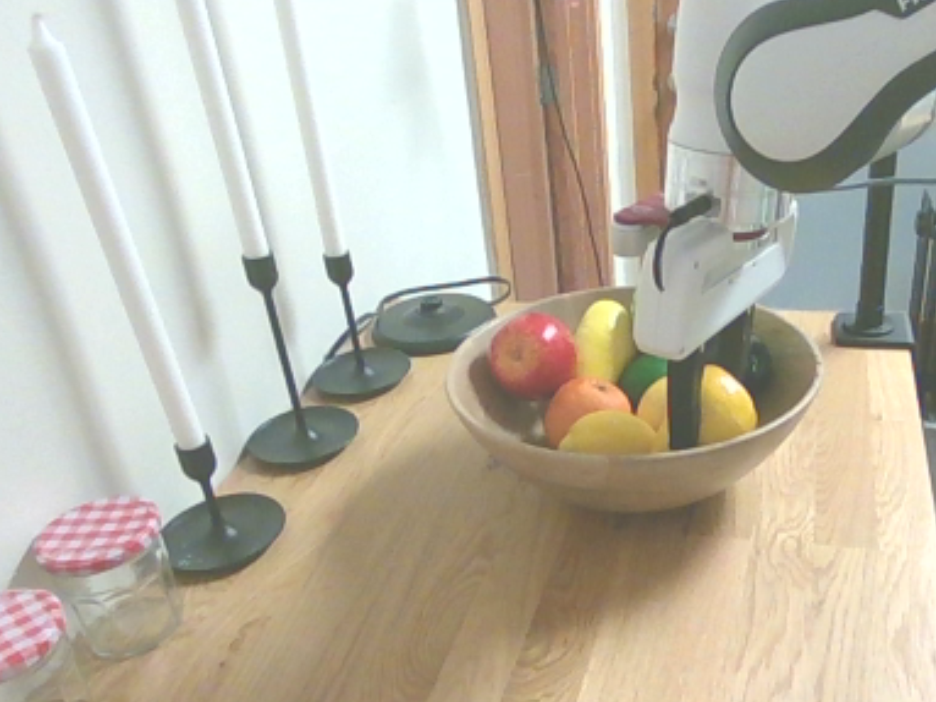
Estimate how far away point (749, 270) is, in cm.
69.1
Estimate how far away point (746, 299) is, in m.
0.701
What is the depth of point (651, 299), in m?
0.613
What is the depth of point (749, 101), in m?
0.496
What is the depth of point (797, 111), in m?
0.483
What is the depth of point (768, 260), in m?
0.723
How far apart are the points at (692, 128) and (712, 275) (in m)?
0.095
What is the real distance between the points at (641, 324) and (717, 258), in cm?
6.8
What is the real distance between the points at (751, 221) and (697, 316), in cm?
7.2
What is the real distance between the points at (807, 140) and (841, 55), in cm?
4.3
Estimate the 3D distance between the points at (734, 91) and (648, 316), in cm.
16.1
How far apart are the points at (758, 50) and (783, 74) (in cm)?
2.0
